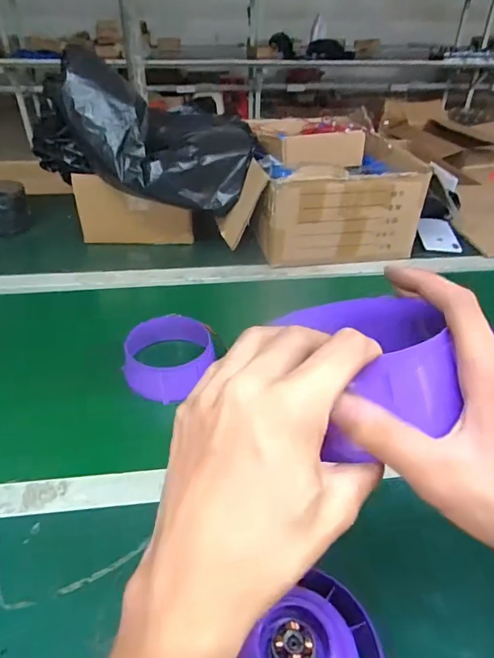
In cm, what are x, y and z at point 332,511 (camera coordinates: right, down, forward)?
(3.6, 7.6, 18.9)

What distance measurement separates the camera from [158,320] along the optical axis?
64.1 centimetres

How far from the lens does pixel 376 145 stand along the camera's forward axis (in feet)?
3.06

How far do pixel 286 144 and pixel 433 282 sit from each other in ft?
2.40

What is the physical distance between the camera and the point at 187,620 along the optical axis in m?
0.16

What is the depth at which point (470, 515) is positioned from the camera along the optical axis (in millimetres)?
195

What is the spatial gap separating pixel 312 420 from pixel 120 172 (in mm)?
671

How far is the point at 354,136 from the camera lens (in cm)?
88.9

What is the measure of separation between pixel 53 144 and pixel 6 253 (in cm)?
24.8

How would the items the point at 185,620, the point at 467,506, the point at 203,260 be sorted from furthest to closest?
the point at 203,260 > the point at 467,506 > the point at 185,620

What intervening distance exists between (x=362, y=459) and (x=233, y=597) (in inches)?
3.43

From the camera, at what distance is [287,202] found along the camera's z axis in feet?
2.54

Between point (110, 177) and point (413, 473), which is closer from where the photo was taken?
point (413, 473)

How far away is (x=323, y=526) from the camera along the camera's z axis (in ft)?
0.60

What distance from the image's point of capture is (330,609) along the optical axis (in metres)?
0.34

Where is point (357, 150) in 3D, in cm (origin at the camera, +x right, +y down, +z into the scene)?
(22.2, -35.9, 91.1)

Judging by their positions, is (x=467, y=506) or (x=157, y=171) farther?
(x=157, y=171)

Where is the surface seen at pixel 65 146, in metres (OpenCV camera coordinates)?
(-0.320, -0.321, 0.800)

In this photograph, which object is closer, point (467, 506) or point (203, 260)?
point (467, 506)

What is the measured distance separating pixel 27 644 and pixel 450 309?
40.1 centimetres

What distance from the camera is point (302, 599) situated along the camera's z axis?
0.34 m

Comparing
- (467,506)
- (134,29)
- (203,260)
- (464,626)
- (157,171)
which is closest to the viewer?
(467,506)
